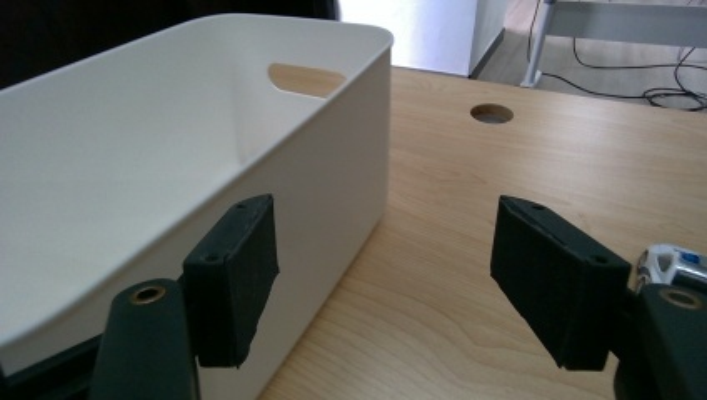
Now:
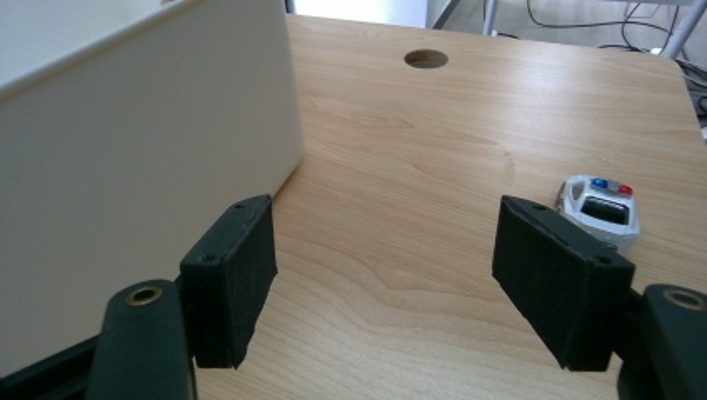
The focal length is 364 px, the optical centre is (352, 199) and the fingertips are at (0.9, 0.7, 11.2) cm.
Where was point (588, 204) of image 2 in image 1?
[678, 278]
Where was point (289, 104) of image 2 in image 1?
[377, 150]
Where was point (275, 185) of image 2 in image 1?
[363, 236]
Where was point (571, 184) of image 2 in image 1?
[655, 253]
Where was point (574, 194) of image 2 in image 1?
[661, 265]
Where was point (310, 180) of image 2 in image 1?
[393, 231]
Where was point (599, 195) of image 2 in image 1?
[690, 270]
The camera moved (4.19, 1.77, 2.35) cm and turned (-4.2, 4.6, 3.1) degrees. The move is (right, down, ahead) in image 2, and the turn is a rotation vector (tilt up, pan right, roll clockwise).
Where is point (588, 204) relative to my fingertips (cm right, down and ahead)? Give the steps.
Match in image 1: (678, 278)
Lens distortion: small
With the camera's turn undone = (678, 278) rotated by (4.2, -4.6, -3.1) degrees = (628, 231)
Shift in x = 628 − 588 = 40 px
Pixels from centre = 628 − 352 = 276 px
Depth = (focal length × move right − pixels from centre × move ahead) ÷ shift = (364 × 4.19 − 276 × 2.35) ÷ 40 = (1525.16 − 648.6) ÷ 40 = 876.56 ÷ 40 = 21.9 cm
Right of the camera = (x − centre x) × depth ÷ focal length = (588 − 352) × 21.9 ÷ 364 = 14.2 cm
Down from the camera = (y − centre y) × depth ÷ focal length = (204 − 199) × 21.9 ÷ 364 = 0.3 cm
Offset = (right, down, depth) − fingertips = (14.2, 0.3, 21.9) − (0.9, 0.7, 11.2) = (13.3, -0.4, 10.7) cm
Between the fingers? no
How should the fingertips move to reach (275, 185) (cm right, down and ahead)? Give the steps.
Match in image 1: (363, 236)
Lens distortion: small
With the camera's turn undone = (363, 236) rotated by (4.2, -4.6, -3.1) degrees = (335, 209)
Shift in x = 335 − 275 = 60 px
Pixels from centre = 335 − 352 = -17 px
Depth = (focal length × move right − pixels from centre × move ahead) ÷ shift = (364 × 4.19 − (-17) × 2.35) ÷ 60 = (1525.16 − (-39.95)) ÷ 60 = 1565.11 ÷ 60 = 26.1 cm
Right of the camera = (x − centre x) × depth ÷ focal length = (275 − 352) × 26.1 ÷ 364 = -5.5 cm
Down from the camera = (y − centre y) × depth ÷ focal length = (185 − 199) × 26.1 ÷ 364 = -1.0 cm
Offset = (right, down, depth) − fingertips = (-5.5, -1.0, 26.1) − (0.9, 0.7, 11.2) = (-6.4, -1.7, 14.9) cm
Between the fingers? no
